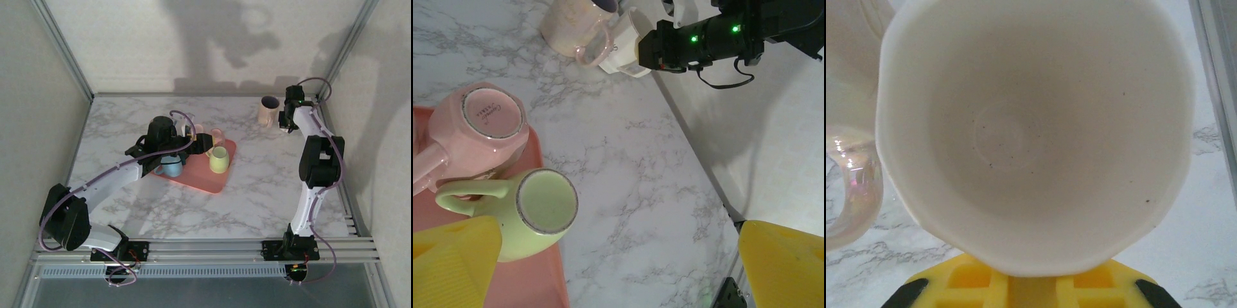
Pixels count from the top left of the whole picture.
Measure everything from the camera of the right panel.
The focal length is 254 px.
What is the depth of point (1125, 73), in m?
0.081
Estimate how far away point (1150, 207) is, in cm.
6.7
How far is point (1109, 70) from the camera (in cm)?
8.5
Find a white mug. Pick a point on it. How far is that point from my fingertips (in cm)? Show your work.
Where the fingertips would meet: pixel (1033, 253), depth ≈ 9.3 cm
White mug: pixel (1031, 128), depth ≈ 14.7 cm
Ahead = object depth − fingertip depth = 14.7 − 9.3 = 5.4 cm
Right of the fingertips ≈ 0.0 cm
Down from the fingertips ≈ -5.2 cm
Straight-line distance = √(ahead² + right² + down²) = √(5.4² + 0.0² + (-5.2)²) = 7.5 cm
